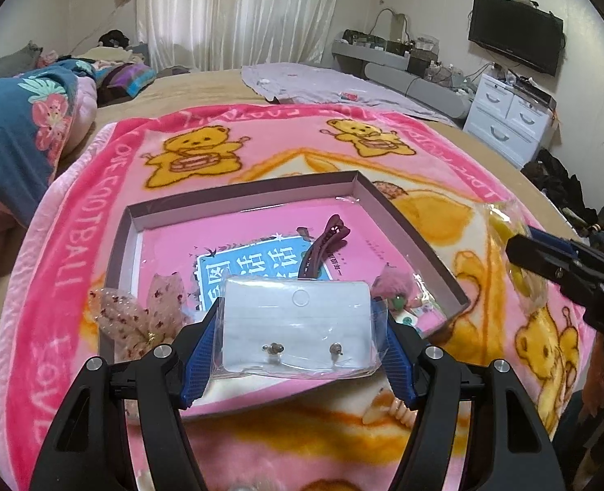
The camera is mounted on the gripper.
**Looking at this photo, what's the depth of point x=397, y=175, in centimeters? Digits only.**
41.4

**Would you say point x=269, y=313 lies more than 20 centimeters from where the camera is? Write 1 for yes and 0 for no.**
0

**Depth estimate for point x=468, y=77, please. (in centimeters) Digits only.**
128.6

**distance from camera to point x=423, y=202, in centimeters? Digits only.**
36.4

